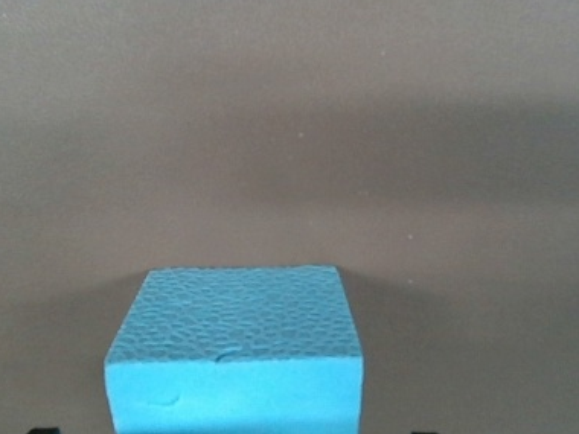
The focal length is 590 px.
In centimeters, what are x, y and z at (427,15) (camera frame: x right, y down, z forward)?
(3.9, -5.6, 16.7)

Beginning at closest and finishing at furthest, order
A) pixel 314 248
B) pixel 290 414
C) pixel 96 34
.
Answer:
pixel 290 414 < pixel 96 34 < pixel 314 248

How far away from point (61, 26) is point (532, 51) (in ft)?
0.438

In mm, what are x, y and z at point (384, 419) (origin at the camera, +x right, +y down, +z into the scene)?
(33, 71, 204)

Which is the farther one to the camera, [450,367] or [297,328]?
[450,367]

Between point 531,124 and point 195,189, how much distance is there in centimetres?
10.2

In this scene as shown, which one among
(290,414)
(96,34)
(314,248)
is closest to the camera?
(290,414)

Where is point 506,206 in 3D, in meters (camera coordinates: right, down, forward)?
(0.067, -0.003, 0.183)

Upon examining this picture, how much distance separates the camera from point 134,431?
0.135m

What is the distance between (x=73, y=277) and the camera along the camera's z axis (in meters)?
0.186

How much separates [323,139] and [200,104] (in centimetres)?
3.8

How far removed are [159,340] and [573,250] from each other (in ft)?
0.431

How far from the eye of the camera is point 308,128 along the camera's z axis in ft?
0.573

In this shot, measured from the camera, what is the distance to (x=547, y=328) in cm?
19.5

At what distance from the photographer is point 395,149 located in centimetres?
17.7

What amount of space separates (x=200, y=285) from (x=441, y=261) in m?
0.076

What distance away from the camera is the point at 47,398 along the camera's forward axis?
199 millimetres

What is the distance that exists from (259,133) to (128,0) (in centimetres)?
5.1

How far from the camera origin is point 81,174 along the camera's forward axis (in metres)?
0.177

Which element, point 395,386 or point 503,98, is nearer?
point 503,98

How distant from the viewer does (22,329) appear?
7.52 inches

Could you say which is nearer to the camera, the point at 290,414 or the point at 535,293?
the point at 290,414

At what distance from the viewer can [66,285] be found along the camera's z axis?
0.187m
